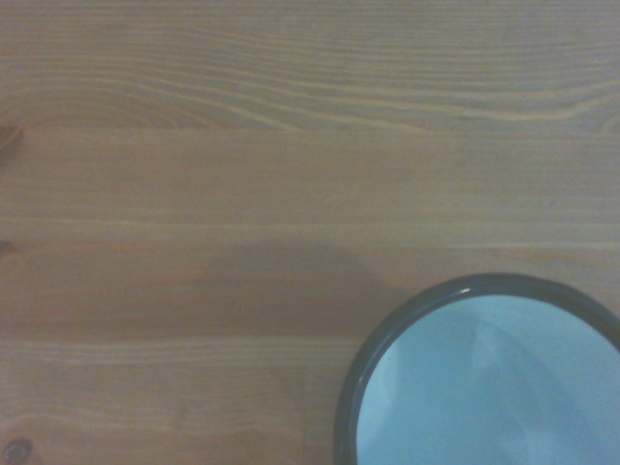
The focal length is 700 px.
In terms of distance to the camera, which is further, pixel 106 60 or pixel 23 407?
pixel 106 60

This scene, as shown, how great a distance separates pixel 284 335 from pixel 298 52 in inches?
4.52

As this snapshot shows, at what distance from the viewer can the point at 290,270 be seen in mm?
270

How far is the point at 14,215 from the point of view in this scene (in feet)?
0.889

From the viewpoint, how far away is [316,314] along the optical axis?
26.7 centimetres

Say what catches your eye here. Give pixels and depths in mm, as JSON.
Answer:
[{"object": "mug", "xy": [502, 412], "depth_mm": 253}]

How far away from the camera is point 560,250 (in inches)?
10.80

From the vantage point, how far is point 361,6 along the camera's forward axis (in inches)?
11.46

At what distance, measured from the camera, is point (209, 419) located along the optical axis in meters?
0.258

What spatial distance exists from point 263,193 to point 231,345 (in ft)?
0.200

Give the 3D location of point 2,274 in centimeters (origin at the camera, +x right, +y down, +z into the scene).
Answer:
(-11.8, 1.6, 26.6)

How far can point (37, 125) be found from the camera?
0.278 metres

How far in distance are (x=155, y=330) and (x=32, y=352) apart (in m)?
0.046

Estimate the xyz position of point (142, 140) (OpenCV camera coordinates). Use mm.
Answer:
(-67, -37, 278)

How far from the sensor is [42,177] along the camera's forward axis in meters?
0.274

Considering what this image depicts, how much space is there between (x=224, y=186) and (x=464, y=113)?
0.100 metres

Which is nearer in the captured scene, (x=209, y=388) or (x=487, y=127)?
(x=209, y=388)
